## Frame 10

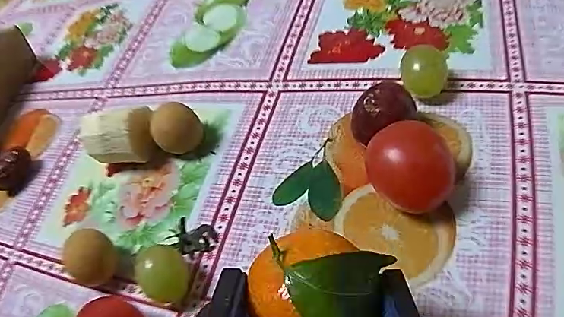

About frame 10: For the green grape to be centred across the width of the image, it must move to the right.
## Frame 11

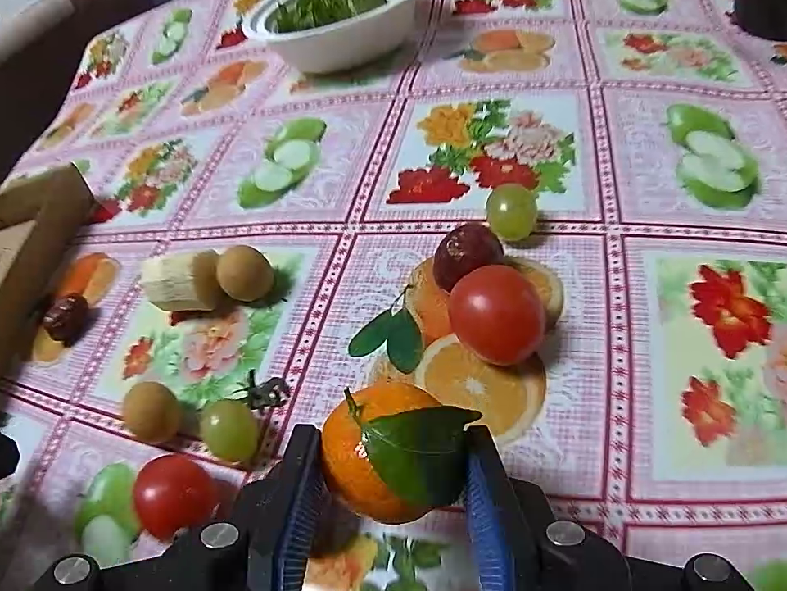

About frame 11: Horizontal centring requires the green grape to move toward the right.
